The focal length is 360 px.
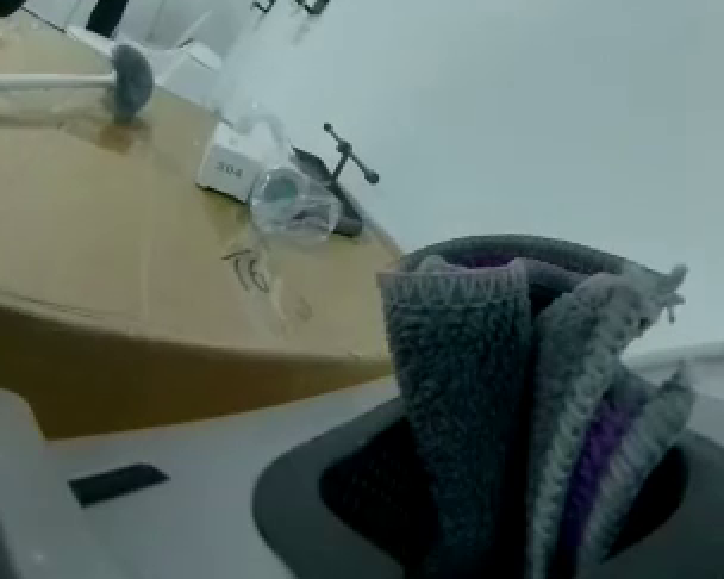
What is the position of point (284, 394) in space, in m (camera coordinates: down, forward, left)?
(0.070, 0.260, 0.053)

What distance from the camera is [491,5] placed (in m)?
0.459

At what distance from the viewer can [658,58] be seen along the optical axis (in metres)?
0.243

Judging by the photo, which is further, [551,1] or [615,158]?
[551,1]

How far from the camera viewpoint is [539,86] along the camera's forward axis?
1.217ft

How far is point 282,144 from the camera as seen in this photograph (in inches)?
21.21

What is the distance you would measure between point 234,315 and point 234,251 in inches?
3.67

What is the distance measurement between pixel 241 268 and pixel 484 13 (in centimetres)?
55.1

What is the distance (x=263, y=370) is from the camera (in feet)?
0.785

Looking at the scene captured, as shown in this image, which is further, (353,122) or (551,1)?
(353,122)

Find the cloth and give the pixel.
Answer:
(510, 413)

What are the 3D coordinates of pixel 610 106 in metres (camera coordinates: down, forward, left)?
(-0.199, 0.292, -0.264)

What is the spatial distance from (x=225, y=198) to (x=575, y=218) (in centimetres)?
38.0

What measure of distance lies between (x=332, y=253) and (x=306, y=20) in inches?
47.47

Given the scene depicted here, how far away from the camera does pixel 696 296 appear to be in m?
0.222

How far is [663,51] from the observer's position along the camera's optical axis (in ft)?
0.781

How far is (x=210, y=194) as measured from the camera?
0.396m
